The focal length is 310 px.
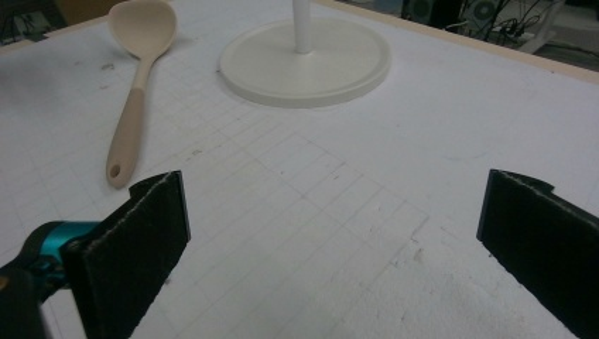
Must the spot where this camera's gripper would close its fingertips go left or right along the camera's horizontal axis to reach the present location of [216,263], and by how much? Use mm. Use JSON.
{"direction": "left", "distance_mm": 62}

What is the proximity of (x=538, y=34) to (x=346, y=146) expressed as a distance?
6.426 feet

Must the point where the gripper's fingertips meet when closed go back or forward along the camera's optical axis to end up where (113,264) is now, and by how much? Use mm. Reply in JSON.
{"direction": "back", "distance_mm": 53}

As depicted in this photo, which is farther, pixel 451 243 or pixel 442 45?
pixel 442 45

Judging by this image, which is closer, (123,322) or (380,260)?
(123,322)

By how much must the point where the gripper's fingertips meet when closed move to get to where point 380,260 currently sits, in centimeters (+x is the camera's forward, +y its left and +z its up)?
(7.9, -4.2, -5.1)

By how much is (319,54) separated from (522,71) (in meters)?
0.223

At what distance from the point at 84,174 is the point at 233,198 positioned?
139 mm

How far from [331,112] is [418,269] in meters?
0.170

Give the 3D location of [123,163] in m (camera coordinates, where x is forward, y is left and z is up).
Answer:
(0.249, 0.143, 0.005)

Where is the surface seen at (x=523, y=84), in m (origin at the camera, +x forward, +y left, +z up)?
(0.316, -0.232, 0.088)

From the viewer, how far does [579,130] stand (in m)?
0.261

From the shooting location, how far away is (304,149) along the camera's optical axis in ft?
0.879

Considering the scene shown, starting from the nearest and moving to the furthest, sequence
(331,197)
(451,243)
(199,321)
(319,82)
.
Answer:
(199,321)
(451,243)
(331,197)
(319,82)

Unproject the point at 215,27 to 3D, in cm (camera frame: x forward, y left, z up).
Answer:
(47.4, 13.0, 22.0)

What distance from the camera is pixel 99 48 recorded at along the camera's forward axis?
0.443m

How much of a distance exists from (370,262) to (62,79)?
16.89 inches

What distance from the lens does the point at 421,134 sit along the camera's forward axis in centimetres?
27.1

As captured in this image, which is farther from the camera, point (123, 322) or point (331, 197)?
point (331, 197)

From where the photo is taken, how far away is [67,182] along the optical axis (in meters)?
0.256

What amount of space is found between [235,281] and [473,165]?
0.650ft

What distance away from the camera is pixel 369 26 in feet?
1.459

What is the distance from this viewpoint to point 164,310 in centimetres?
17.8

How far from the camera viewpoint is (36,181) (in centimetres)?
26.0

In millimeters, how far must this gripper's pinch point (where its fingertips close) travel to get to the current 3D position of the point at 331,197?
118

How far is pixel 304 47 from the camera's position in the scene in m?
0.364

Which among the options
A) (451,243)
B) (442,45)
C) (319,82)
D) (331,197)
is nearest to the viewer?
(451,243)
